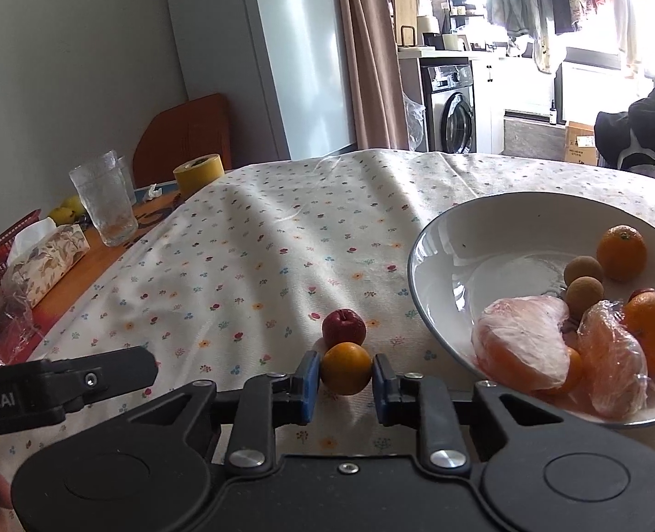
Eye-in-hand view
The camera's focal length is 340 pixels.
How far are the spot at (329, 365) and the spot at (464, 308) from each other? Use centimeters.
About 9.8 centimeters
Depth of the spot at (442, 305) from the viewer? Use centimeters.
About 17.0 centimeters
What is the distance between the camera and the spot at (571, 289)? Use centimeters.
About 15.9 centimeters
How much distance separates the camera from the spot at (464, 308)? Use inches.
About 7.3 inches
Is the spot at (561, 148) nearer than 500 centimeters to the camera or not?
Yes
